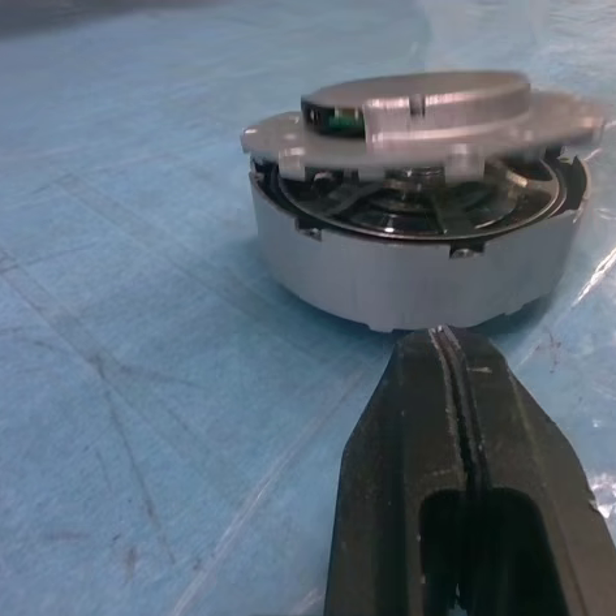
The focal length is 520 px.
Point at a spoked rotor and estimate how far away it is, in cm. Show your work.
Position in the image: (410, 206)
Edge pixels: (256, 211), (585, 190)
Size in pixels = sqrt((585 - 256)**2 + (211 - 190)**2) = 330 px
True size ~ 8.5 cm
Depth = focal length * true size / size in pixels = 520 * 8.5 / 330 = 13.4 cm
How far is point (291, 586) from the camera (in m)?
0.087
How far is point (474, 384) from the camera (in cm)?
7.5
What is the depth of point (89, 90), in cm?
28.3
